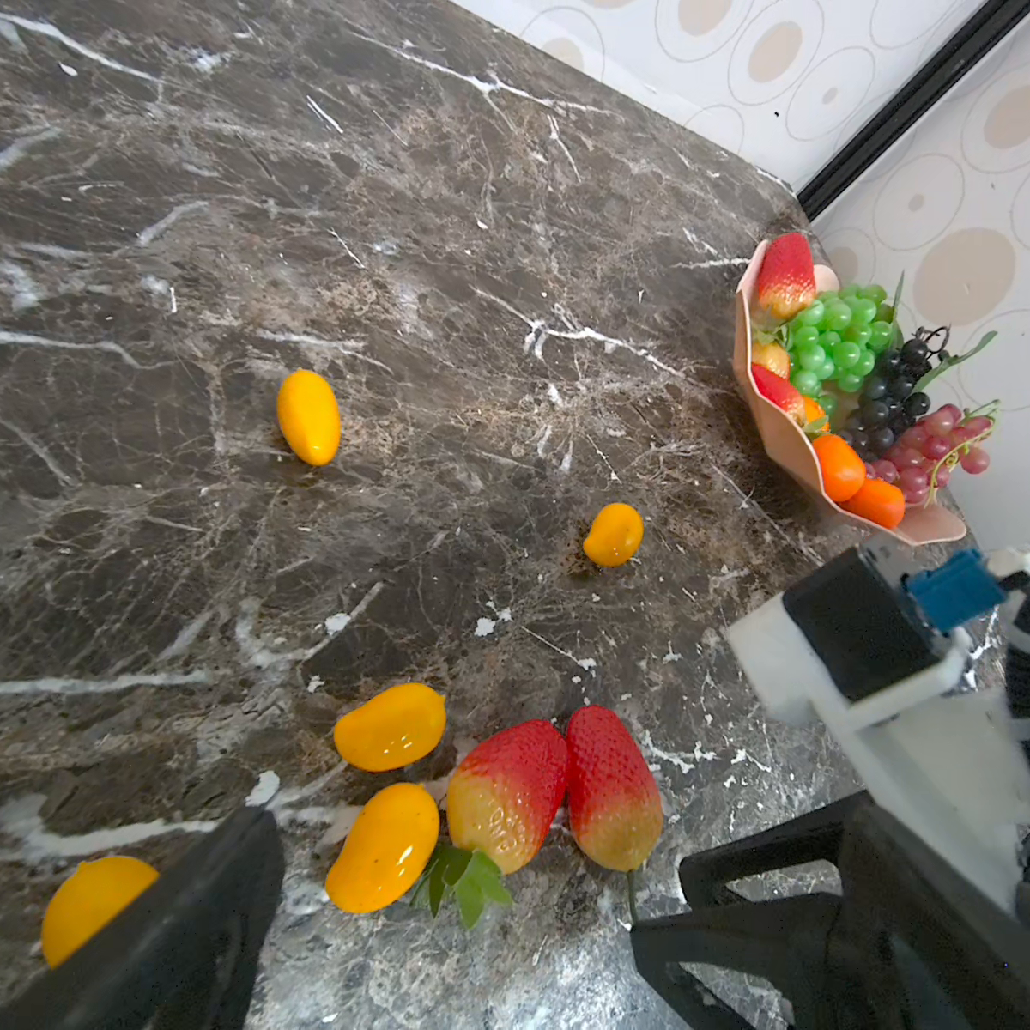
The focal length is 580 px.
1. Copying the photo's arrangement of the yellow oval fruit located at x=380, y=863 and the strawberry located at x=614, y=802 onto a shelf, which side would the yellow oval fruit located at x=380, y=863 occupy, right or left?
Left.
2. After the wrist spins the camera half a turn around its viewing axis, where would the strawberry located at x=614, y=802 be relative to the yellow oval fruit located at x=380, y=863: right or left?
Left.
3. If the fruit bowl located at x=930, y=524 swapped spots with whatever lies at the centre of the frame, would the centre item head right or left?
Right.
